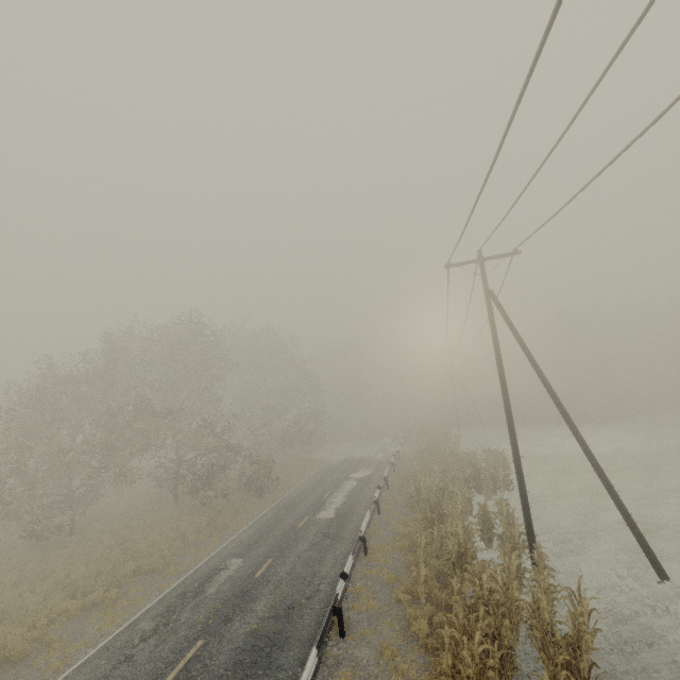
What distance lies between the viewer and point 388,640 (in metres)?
9.84

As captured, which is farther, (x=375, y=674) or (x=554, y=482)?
(x=554, y=482)

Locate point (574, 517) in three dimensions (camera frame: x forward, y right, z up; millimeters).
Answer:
(17125, 11800, -8964)

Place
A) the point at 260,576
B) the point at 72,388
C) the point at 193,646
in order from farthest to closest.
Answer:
1. the point at 72,388
2. the point at 260,576
3. the point at 193,646

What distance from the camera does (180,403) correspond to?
29.9 m

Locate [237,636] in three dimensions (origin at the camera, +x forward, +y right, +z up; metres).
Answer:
(10.38, -3.13, -9.07)

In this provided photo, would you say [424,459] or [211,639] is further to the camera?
[424,459]

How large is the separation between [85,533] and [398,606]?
22.6 m

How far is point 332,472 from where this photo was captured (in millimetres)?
31406

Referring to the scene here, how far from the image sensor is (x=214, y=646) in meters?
10.1

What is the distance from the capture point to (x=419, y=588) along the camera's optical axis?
11.3 m

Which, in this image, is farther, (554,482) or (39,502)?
(554,482)

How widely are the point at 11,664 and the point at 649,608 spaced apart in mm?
20020

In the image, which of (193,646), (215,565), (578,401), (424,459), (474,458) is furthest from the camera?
(578,401)

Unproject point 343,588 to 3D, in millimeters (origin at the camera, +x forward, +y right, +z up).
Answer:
(12570, 137, -9172)

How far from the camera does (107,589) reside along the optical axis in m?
14.9

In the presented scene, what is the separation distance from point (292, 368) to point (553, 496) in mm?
29043

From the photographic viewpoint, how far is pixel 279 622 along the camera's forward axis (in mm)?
10891

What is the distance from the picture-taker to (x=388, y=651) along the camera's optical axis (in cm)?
916

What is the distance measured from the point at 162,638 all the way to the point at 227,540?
8.12 m

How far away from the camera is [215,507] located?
24734 mm

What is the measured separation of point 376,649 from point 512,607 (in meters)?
3.93

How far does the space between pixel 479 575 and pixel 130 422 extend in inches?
818
